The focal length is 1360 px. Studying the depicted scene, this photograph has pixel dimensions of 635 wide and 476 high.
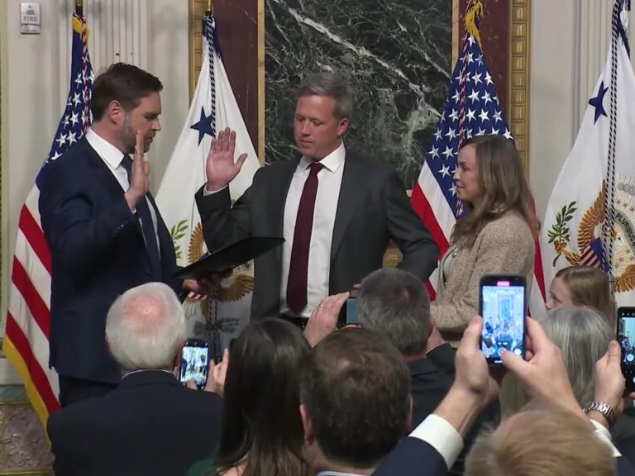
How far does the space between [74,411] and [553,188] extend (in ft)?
10.8

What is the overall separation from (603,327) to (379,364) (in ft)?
3.33

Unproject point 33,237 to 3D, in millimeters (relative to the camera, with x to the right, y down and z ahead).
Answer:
(-1123, -2, 5400)

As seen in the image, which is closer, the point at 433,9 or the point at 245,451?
the point at 245,451

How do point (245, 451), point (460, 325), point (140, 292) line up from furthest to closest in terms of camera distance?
point (460, 325), point (140, 292), point (245, 451)

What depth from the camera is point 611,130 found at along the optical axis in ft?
17.9

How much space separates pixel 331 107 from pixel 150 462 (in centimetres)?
198

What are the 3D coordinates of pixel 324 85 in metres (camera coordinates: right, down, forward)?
(0.02, -0.51, 4.51)

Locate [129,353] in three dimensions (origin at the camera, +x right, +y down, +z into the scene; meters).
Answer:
(-0.40, 0.25, 2.93)

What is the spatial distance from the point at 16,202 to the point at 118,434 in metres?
3.05

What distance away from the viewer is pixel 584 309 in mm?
3033

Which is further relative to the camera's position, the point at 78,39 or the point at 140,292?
the point at 78,39

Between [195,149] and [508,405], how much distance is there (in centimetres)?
229

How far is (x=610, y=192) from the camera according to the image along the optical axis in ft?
17.5

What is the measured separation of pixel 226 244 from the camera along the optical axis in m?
4.51

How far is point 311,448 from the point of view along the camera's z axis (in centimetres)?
212

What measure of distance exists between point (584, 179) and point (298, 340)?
10.8 feet

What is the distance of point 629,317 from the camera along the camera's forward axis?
2.93 m

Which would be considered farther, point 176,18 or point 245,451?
point 176,18

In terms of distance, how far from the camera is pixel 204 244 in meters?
5.42

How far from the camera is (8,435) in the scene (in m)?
5.62

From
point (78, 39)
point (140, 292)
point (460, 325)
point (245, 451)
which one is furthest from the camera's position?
point (78, 39)

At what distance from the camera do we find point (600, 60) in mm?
5885
